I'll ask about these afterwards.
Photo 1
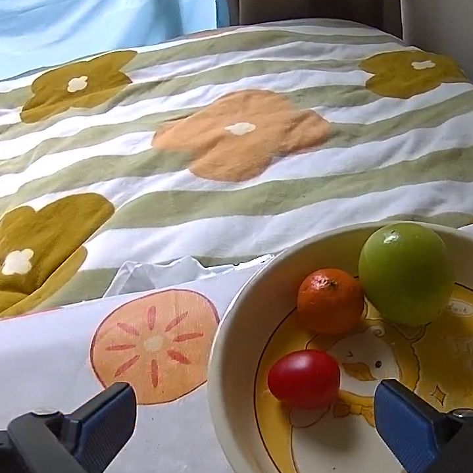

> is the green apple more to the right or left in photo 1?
right
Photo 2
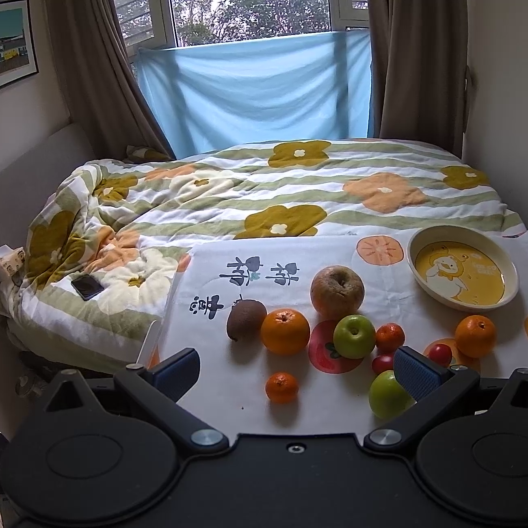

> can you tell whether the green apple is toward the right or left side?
right
